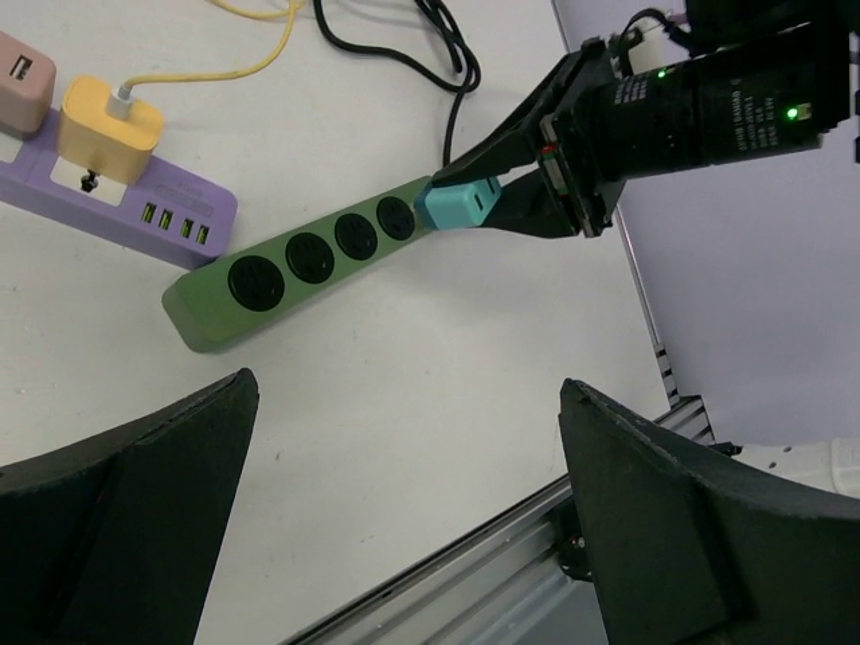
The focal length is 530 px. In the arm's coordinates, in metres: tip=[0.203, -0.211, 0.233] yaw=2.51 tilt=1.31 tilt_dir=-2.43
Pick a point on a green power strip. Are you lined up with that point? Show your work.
Green power strip: at (229, 298)
Where the gripper would land if lowered vertically: (174, 448)
Error right in the picture ≈ 0.009 m
Error up in the picture ≈ 0.090 m
Picture right, in the arm's axes = (cos(yaw), sin(yaw)) = (cos(2.51), sin(2.51)) = (-0.807, 0.590)
Picture up, in the arm's axes = (-sin(yaw), cos(yaw)) = (-0.590, -0.807)
Move = error right · picture right + error up · picture up = 0.009 · (-0.807, 0.590) + 0.090 · (-0.590, -0.807) = (-0.060, -0.067) m
Target = tip + move = (0.203, -0.211) + (-0.060, -0.067) = (0.143, -0.278) m
Distance to move = √((-0.060)² + (-0.067)²) = 0.090 m
Lined up (within 0.02 m)? 0.090 ≥ 0.02, so no
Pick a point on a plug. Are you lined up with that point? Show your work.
Plug: at (97, 140)
Where the gripper would land if lowered vertically: (174, 448)
Error right in the picture ≈ -0.079 m
Error up in the picture ≈ 0.140 m
Picture right, in the arm's axes = (cos(yaw), sin(yaw)) = (cos(2.51), sin(2.51)) = (-0.807, 0.590)
Picture up, in the arm's axes = (-sin(yaw), cos(yaw)) = (-0.590, -0.807)
Move = error right · picture right + error up · picture up = -0.079 · (-0.807, 0.590) + 0.140 · (-0.590, -0.807) = (-0.019, -0.160) m
Target = tip + move = (0.203, -0.211) + (-0.019, -0.160) = (0.184, -0.371) m
Distance to move = √((-0.019)² + (-0.160)²) = 0.161 m
Lined up (within 0.02 m)? 0.161 ≥ 0.02, so no
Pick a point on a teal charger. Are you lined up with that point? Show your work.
Teal charger: at (464, 204)
Where the gripper would land if lowered vertically: (174, 448)
Error right in the picture ≈ 0.108 m
Error up in the picture ≈ 0.147 m
Picture right, in the arm's axes = (cos(yaw), sin(yaw)) = (cos(2.51), sin(2.51)) = (-0.807, 0.590)
Picture up, in the arm's axes = (-sin(yaw), cos(yaw)) = (-0.590, -0.807)
Move = error right · picture right + error up · picture up = 0.108 · (-0.807, 0.590) + 0.147 · (-0.590, -0.807) = (-0.174, -0.055) m
Target = tip + move = (0.203, -0.211) + (-0.174, -0.055) = (0.029, -0.266) m
Distance to move = √((-0.174)² + (-0.055)²) = 0.182 m
Lined up (within 0.02 m)? 0.182 ≥ 0.02, so no
